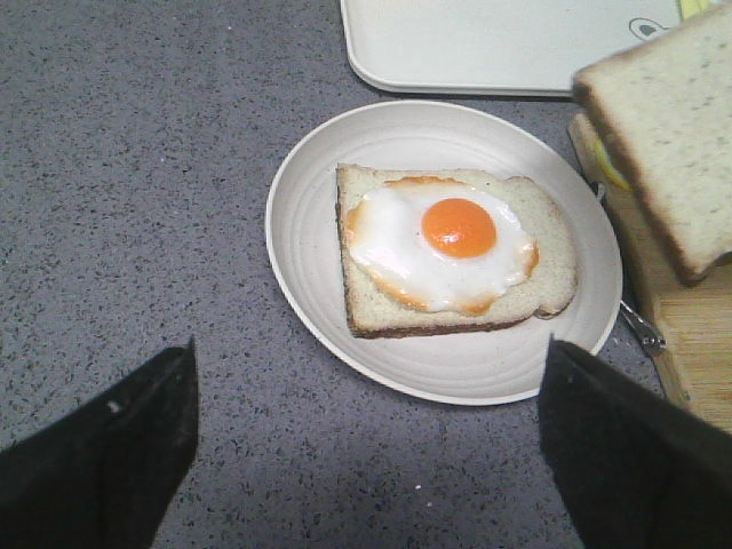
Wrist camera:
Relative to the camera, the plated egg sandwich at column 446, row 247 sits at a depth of 0.303 m.
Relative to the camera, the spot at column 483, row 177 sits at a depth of 0.343 m.
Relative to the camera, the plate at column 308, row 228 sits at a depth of 0.323 m.
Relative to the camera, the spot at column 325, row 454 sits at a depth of 0.259 m.
